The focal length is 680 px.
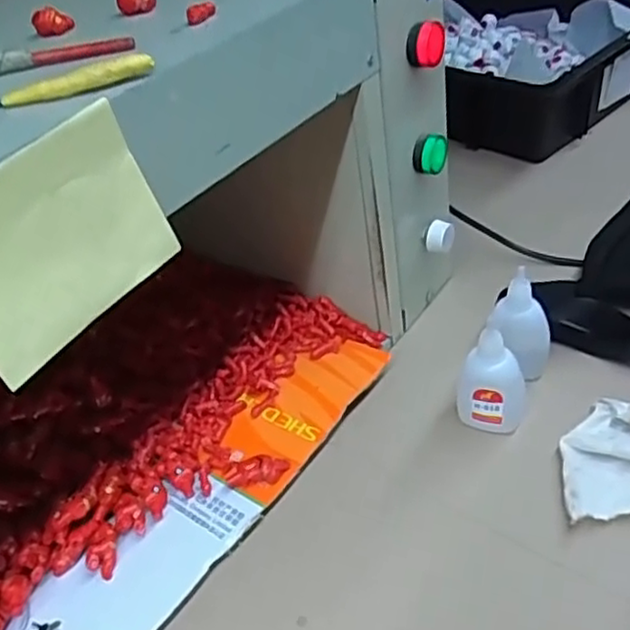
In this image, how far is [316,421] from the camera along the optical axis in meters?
0.49

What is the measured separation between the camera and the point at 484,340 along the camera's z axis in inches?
17.33

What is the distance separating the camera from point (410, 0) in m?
0.43

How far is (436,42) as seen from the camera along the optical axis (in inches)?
17.62

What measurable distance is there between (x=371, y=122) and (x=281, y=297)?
0.597 feet

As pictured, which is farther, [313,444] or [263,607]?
[313,444]

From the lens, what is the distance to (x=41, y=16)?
14.64 inches

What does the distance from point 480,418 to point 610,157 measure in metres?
0.45

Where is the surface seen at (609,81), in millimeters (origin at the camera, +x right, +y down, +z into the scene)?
(340, -270, 803)

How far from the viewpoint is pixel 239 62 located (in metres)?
0.34

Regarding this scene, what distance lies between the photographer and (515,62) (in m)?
0.82

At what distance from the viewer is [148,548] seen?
42.6 centimetres

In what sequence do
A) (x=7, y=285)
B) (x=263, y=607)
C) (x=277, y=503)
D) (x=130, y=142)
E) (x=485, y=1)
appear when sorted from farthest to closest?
(x=485, y=1)
(x=277, y=503)
(x=263, y=607)
(x=130, y=142)
(x=7, y=285)

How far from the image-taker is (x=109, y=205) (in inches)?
11.44

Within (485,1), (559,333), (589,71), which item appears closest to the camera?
(559,333)

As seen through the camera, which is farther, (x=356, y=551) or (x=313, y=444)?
(x=313, y=444)

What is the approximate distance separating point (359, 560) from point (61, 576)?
18.5 cm

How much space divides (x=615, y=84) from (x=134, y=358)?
64.3 cm

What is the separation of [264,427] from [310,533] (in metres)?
0.09

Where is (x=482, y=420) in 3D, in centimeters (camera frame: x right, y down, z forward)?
(11.5, 7.3, 47.2)

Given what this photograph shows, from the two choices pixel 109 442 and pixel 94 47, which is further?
pixel 109 442

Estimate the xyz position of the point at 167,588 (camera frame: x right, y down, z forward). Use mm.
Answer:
(-88, 164, 403)

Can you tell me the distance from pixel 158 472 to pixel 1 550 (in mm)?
105
